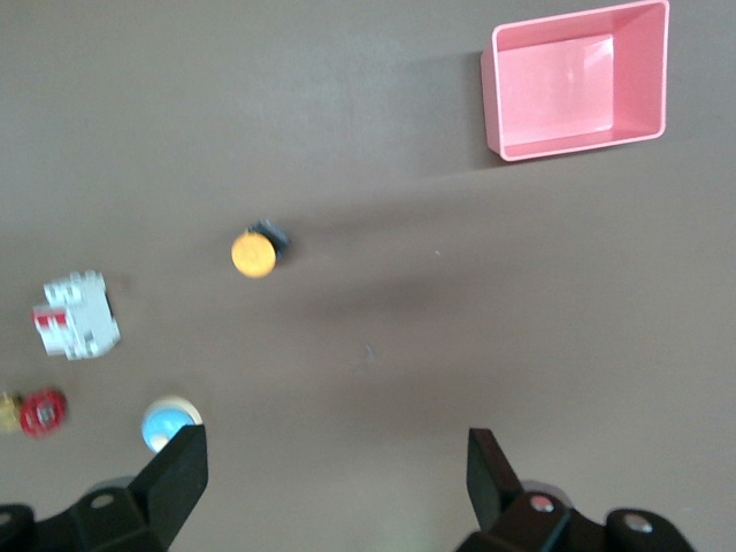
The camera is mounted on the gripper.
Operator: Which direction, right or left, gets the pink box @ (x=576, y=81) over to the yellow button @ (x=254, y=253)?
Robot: Left
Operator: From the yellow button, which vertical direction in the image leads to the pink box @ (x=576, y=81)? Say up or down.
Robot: Up
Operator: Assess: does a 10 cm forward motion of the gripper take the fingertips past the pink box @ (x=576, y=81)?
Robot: No
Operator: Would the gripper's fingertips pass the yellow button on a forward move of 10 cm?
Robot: No
